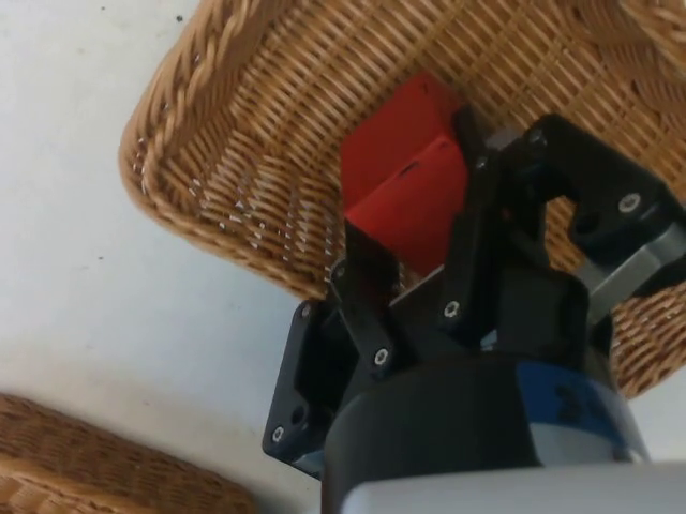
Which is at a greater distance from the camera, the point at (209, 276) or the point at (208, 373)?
the point at (208, 373)

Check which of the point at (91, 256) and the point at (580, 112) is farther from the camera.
the point at (91, 256)

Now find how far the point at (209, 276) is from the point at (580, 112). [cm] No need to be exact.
22 cm

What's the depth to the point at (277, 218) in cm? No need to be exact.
30 cm

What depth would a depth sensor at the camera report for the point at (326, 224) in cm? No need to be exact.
31 cm

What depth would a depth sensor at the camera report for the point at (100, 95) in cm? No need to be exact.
30 cm

